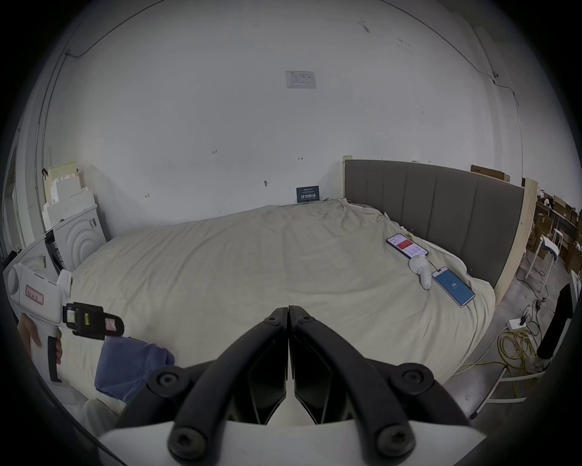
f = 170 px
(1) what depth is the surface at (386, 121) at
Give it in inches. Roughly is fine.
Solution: Somewhere near 45 inches.
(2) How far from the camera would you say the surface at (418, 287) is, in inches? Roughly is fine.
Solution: Looks like 15 inches.
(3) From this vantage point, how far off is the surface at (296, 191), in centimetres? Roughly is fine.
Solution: The depth is 127 centimetres.
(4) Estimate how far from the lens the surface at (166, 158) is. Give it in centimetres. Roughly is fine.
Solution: Roughly 99 centimetres from the viewpoint.
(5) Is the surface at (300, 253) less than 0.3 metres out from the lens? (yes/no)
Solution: no
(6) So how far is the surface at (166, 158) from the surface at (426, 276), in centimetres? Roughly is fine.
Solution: approx 159 centimetres
